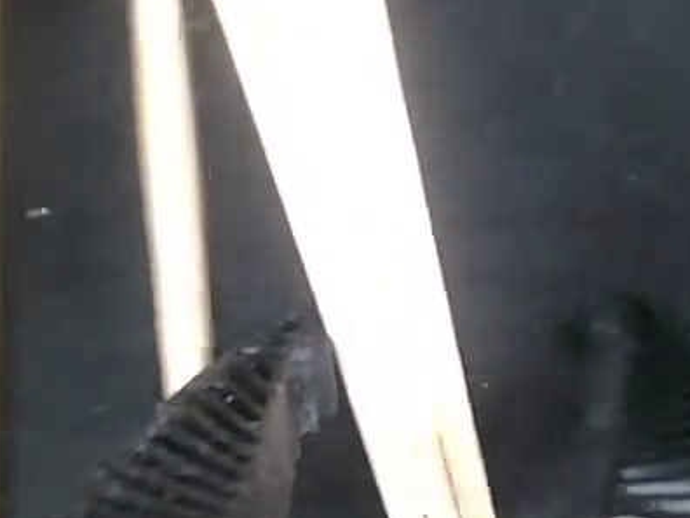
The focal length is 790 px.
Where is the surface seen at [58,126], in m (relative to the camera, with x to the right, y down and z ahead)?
(-0.037, -0.017, 0.105)

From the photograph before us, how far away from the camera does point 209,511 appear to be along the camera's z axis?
0.090 m

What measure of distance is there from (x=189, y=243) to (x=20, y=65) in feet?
0.104

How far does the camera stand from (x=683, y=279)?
0.116 metres

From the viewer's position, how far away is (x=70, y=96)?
10.3 centimetres

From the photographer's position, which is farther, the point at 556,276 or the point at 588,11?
the point at 556,276

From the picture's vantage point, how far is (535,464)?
5.24 inches

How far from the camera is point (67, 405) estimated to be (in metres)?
0.128

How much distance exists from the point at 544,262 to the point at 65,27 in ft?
0.236

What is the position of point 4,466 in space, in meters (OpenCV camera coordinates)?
(-0.055, 0.033, 0.134)

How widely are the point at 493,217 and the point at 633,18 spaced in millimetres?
32

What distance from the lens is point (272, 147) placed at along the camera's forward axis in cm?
10.4

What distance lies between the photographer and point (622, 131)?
0.103m

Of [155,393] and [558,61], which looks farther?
[155,393]

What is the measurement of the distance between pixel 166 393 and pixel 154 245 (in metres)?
0.027

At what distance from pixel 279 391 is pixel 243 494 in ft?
0.058

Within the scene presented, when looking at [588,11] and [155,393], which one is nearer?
[588,11]

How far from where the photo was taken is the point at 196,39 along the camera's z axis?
9.8cm

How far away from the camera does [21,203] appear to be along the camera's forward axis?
0.363ft

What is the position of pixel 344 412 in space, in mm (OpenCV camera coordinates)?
(0, 24, 125)

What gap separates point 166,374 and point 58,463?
25mm
